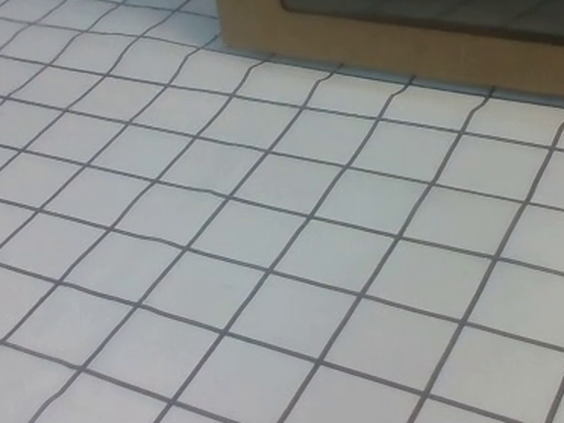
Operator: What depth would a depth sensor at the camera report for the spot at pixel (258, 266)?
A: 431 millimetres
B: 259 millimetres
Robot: A
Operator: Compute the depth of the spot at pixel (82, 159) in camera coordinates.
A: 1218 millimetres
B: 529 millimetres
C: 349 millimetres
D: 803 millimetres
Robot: B
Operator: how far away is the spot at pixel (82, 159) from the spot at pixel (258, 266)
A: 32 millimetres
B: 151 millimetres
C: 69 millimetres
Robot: B
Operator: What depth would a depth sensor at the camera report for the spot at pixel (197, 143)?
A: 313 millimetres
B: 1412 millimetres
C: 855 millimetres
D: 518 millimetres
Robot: D
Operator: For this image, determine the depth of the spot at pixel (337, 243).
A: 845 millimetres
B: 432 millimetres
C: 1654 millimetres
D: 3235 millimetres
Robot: B
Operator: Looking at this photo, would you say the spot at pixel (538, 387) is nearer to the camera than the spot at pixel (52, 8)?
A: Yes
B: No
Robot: A
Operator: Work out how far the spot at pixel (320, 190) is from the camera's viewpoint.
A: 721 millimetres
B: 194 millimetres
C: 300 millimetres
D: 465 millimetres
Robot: D
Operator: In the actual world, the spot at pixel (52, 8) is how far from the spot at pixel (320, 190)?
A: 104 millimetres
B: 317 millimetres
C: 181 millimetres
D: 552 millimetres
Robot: B
